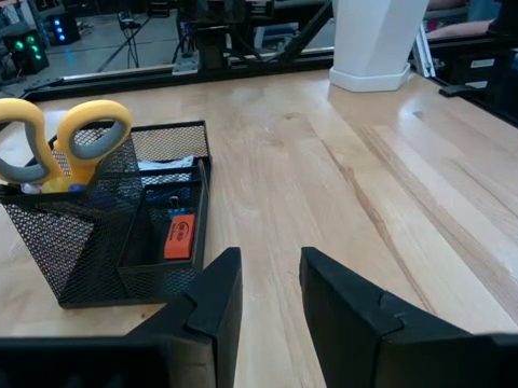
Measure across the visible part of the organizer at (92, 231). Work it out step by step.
Physical span ≈ 15.4 cm
Edge pixels: (37, 263), (207, 189)
Apparent span = √((207 - 37)² + (263 - 189)²) = 185 px
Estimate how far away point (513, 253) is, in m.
0.258
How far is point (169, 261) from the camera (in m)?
0.287
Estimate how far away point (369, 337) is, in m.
0.061
